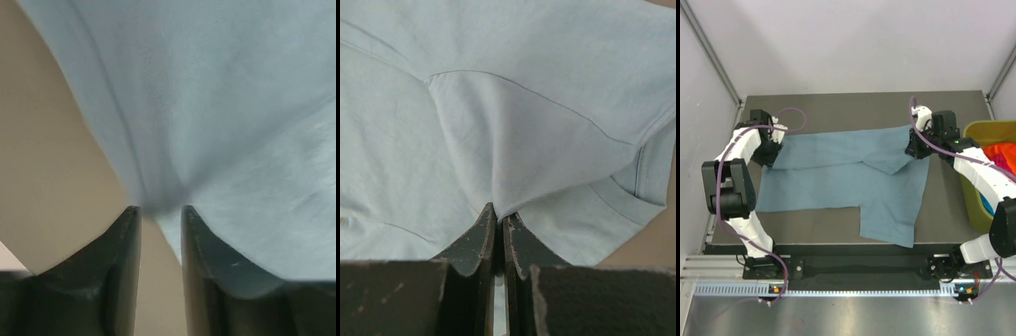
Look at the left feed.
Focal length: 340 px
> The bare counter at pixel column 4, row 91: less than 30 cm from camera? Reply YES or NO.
YES.
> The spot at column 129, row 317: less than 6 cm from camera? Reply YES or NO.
NO.
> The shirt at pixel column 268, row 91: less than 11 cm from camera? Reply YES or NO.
NO.
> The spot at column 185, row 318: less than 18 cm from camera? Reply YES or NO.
NO.
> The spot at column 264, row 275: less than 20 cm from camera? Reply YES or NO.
YES.
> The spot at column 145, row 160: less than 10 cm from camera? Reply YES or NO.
NO.
